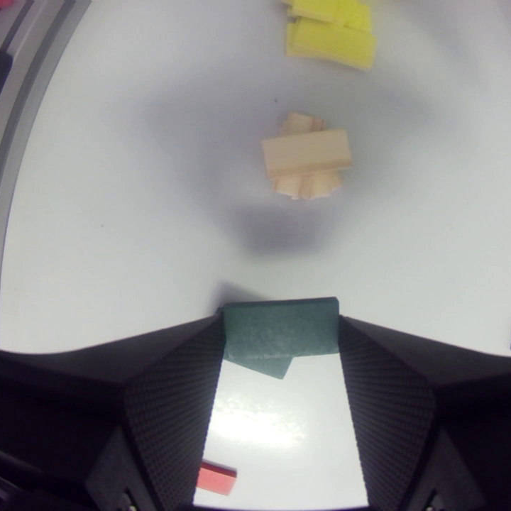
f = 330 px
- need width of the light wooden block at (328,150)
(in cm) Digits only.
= 1.9
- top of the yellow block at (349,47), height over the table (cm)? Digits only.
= 1.8
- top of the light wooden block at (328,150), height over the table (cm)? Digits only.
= 1.9
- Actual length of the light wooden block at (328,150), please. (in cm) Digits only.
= 3.9
